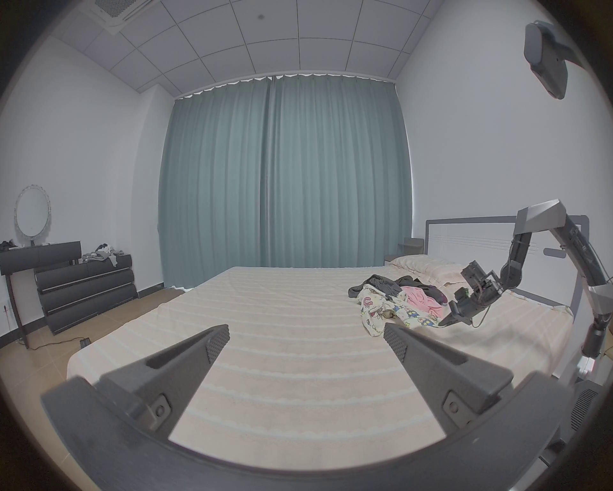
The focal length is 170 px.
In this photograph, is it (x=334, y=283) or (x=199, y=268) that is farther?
(x=199, y=268)

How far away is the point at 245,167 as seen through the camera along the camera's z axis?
1752mm

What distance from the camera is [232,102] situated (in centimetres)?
166.6

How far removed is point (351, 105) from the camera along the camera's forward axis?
166.2 centimetres

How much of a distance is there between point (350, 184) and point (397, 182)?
60.9 cm

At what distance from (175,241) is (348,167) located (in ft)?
7.82

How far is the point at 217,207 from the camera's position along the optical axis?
5.926 ft

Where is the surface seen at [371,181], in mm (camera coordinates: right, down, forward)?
(765, -727, 1754)

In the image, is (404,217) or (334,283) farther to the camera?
(404,217)

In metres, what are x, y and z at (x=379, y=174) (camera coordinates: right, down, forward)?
(0.873, -0.823, 1.750)

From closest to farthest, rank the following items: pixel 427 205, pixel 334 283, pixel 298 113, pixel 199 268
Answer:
1. pixel 334 283
2. pixel 427 205
3. pixel 298 113
4. pixel 199 268

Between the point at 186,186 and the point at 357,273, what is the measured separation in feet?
7.37

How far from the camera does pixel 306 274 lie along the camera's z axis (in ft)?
4.32

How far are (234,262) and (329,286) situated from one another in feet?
4.31

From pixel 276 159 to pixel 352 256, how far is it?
4.614 feet

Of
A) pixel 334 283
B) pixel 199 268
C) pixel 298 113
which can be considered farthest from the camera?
pixel 199 268

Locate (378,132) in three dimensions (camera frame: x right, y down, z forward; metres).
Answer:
(0.901, -1.383, 1.690)

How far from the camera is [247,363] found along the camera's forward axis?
0.36m

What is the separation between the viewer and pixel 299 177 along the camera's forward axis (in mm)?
1754

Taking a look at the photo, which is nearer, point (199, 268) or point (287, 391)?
point (287, 391)

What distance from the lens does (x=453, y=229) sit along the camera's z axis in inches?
43.98

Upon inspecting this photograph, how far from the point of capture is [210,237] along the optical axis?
1843 mm

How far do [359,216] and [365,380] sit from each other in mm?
1686
